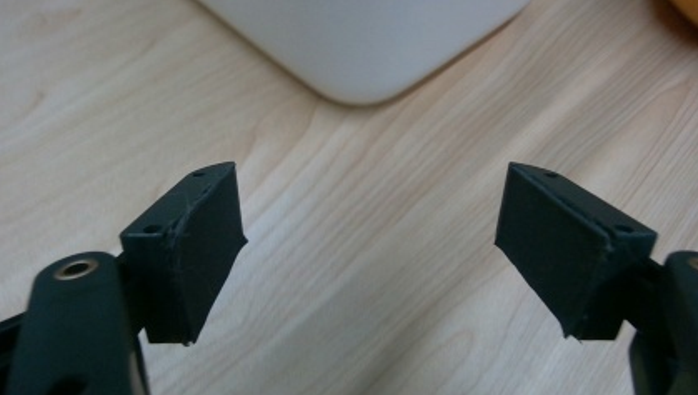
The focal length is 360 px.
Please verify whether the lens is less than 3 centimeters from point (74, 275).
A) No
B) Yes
A) No
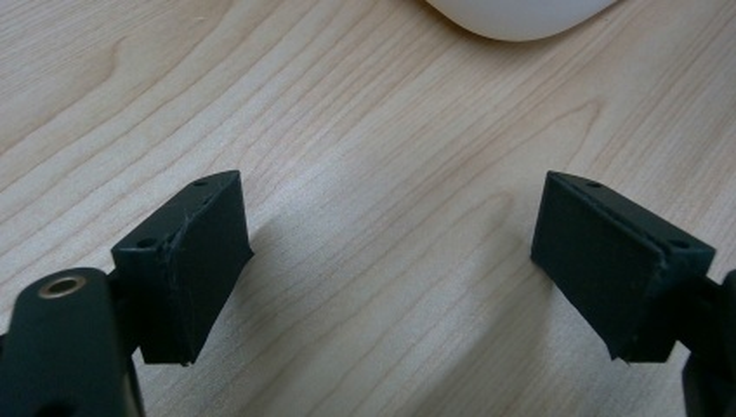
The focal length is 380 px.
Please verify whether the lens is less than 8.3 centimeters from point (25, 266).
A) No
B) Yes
A) No
